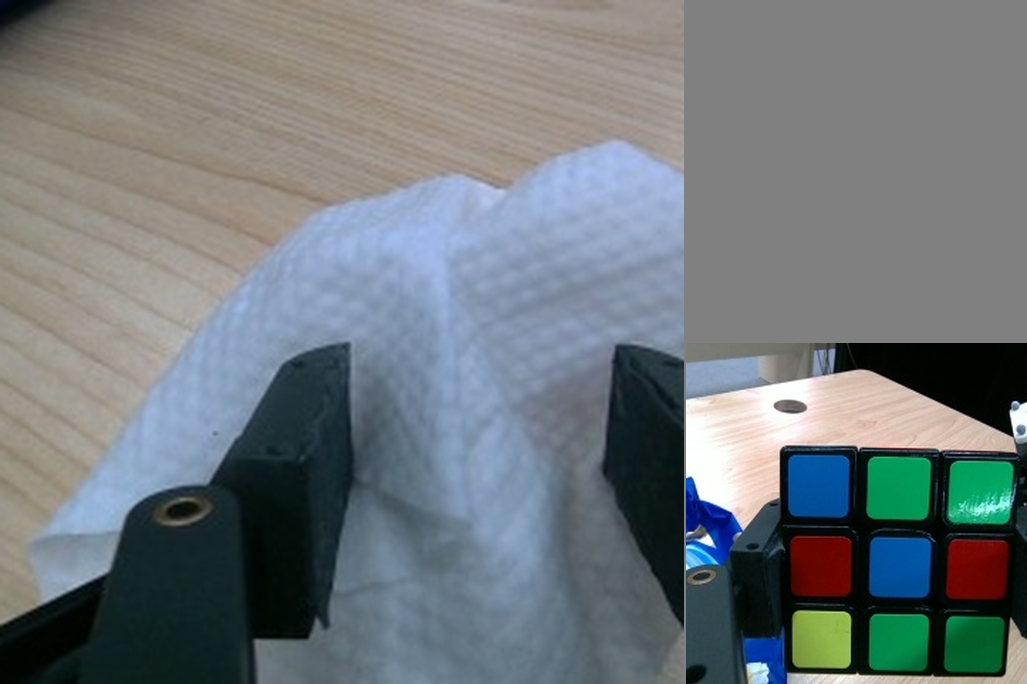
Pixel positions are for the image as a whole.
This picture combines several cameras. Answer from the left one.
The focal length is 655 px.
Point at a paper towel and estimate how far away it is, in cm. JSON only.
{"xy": [514, 361], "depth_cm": 10.1}
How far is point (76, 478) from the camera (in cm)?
10.9
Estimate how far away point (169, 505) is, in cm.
6.3
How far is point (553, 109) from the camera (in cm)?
15.5
